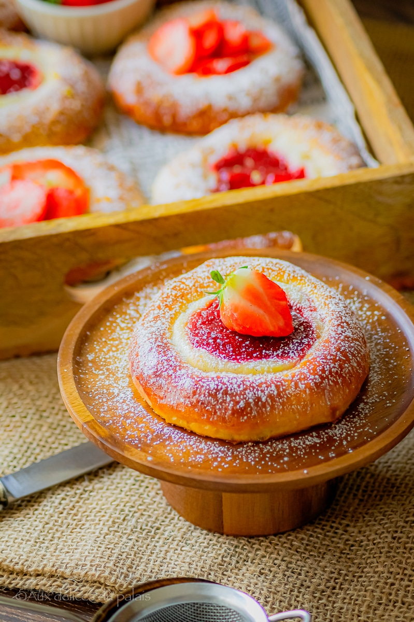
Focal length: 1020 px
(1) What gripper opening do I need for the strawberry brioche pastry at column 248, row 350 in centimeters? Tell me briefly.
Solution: About 10.9 centimetres.
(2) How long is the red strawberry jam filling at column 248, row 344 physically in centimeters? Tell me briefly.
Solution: Somewhere around 5.9 centimetres.
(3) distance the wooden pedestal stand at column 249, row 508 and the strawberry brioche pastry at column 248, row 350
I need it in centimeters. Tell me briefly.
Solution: 8.1 centimetres
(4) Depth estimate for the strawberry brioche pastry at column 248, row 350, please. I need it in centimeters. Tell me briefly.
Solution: Close to 47.1 centimetres.
